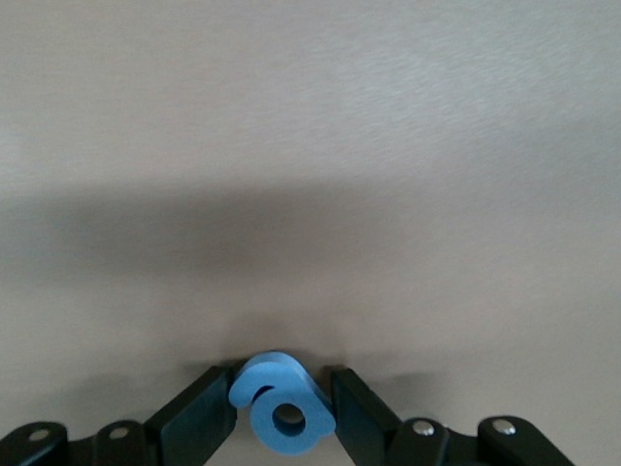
Range to pixel (592, 454)? Give it in cm. Tell me briefly.
=> Roughly 15.6 cm.
How far is the blue letter @ (279, 407) from where the picture was taken? Give it in cm. Tell me briefly.
=> 15.0 cm or so.
What's the distance from my viewpoint to pixel (90, 245)? Give it in cm. Tell me briefly.
=> It's about 14.5 cm away.
Work out how far pixel (596, 457) is from the camera's viewpoint. Give it in cm. Tell me briefly.
=> Looks like 15.7 cm.
How far is the blue letter @ (279, 407) from pixel (90, 245)? Give it in cm. Tell me briefly.
=> Straight line: 8.0 cm.
